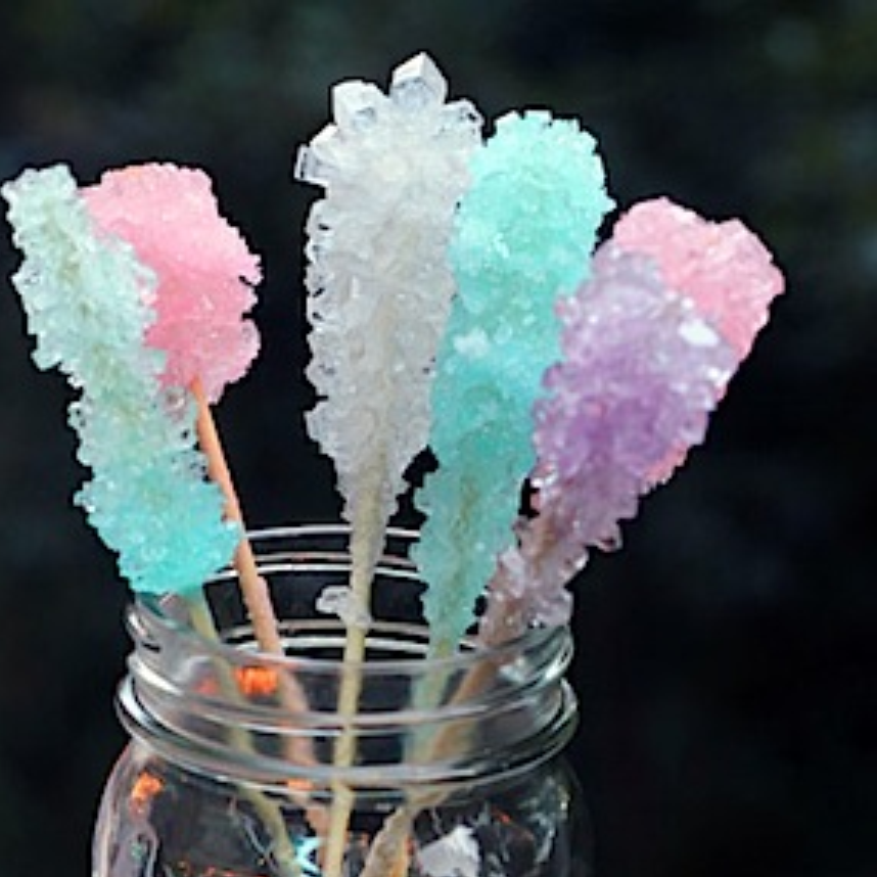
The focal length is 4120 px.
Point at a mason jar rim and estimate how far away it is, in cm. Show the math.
Location: (308, 663)
Edges: (136, 596), (571, 639)
Apparent size = √((571 − 136)² + (639 − 596)²) = 437 px
True size ≈ 7.0 cm
Distance from the camera = focal length × true size ÷ apparent size = 4120 × 7.0 ÷ 437 = 66.0 cm
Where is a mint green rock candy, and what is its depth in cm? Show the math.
Location: (501, 344)
Edges: (440, 645), (550, 118)
Apparent size = √((550 − 440)² + (645 − 118)²) = 538 px
True size ≈ 8.0 cm
Distance from the camera = focal length × true size ÷ apparent size = 4120 × 8.0 ÷ 538 = 61.3 cm
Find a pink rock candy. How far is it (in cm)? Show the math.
Location: (185, 268)
Edges: (142, 164), (234, 381)
Apparent size = √((234 − 142)² + (381 − 164)²) = 236 px
True size ≈ 3.7 cm
Distance from the camera = focal length × true size ÷ apparent size = 4120 × 3.7 ÷ 236 = 64.6 cm
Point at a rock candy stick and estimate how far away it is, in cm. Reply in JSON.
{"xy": [378, 326], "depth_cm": 62.8}
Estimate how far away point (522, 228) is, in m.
0.609
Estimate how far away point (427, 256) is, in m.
0.624
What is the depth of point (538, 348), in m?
0.616
